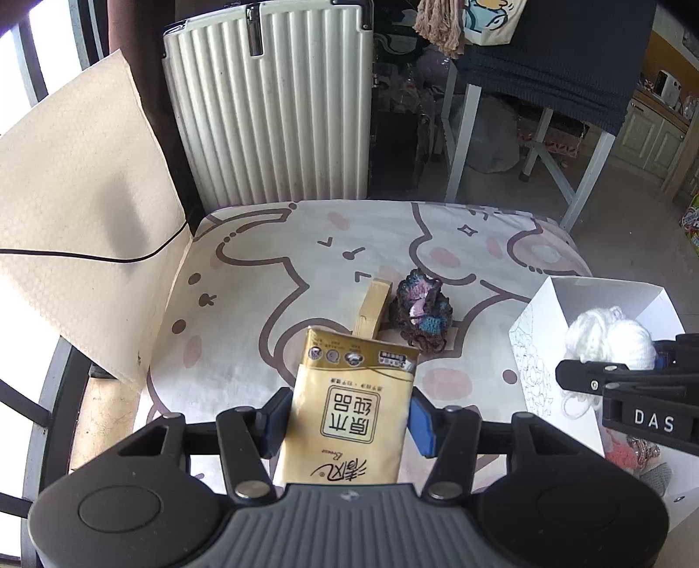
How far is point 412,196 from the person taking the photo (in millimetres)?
822

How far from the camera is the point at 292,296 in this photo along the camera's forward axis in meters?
0.44

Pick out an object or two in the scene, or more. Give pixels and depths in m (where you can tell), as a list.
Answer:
- cartoon-print cushion [305,261]: 0.476 m
- ribbed white suitcase [271,104]: 0.422 m
- gold tissue pack [349,406]: 0.136 m
- box [537,349]: 0.330 m
- cream padded panel [74,196]
- yarn ball [612,341]

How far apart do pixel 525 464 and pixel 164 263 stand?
514 mm

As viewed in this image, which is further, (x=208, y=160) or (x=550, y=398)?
(x=208, y=160)

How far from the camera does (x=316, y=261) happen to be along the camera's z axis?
18.72 inches

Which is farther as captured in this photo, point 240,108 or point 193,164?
point 193,164

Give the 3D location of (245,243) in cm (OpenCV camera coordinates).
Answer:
(-17.1, -12.7, 50.1)

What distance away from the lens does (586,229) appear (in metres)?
0.83

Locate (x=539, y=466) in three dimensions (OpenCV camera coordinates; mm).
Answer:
(45, 35, 62)

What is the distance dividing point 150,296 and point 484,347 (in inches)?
18.27

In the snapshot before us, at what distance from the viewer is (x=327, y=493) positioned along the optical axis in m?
0.06

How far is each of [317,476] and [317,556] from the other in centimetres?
8.7

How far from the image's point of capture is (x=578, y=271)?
48.3cm

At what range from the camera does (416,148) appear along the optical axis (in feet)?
2.40

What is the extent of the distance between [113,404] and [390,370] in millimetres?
470

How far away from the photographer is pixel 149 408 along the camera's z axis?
352mm

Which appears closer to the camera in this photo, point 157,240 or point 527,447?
point 527,447
